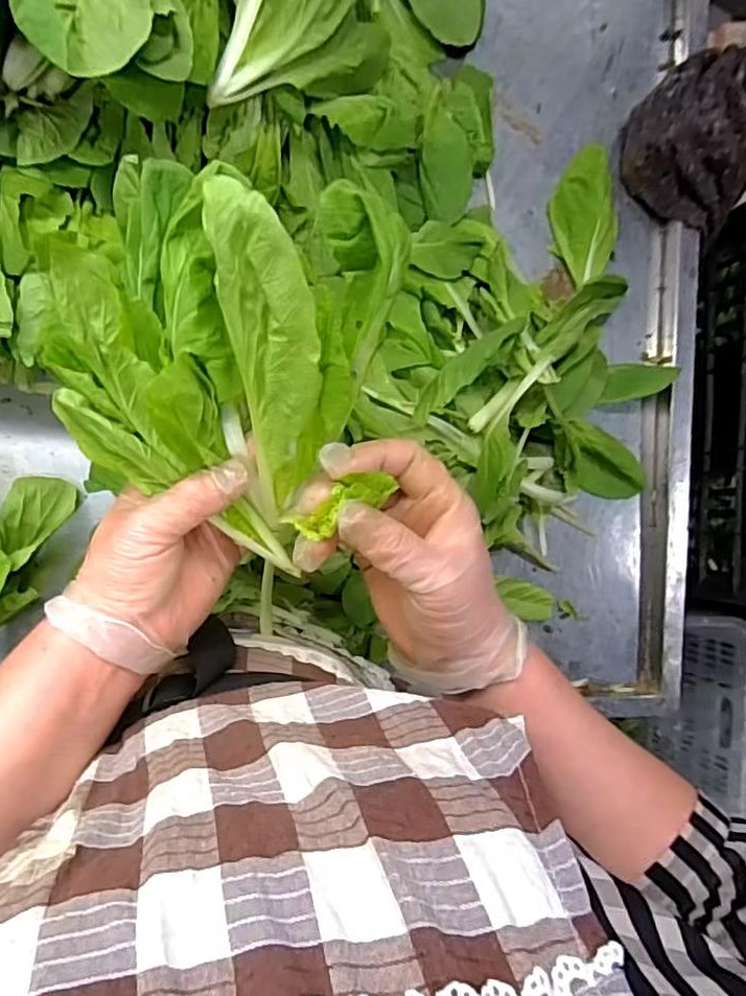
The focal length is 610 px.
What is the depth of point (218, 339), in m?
0.27
